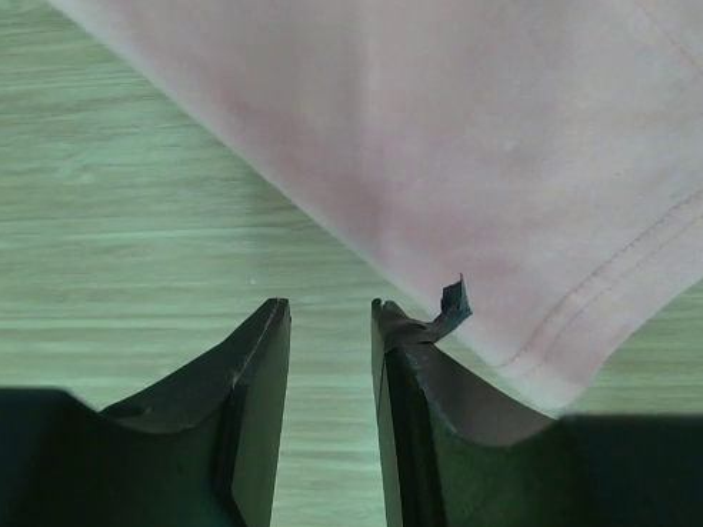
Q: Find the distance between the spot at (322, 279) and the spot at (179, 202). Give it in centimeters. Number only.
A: 5.3
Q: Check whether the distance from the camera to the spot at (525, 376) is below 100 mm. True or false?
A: False.
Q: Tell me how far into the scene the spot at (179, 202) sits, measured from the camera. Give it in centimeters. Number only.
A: 17.7
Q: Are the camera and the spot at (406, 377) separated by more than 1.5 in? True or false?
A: True.
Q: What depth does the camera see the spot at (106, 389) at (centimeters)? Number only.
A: 21.9
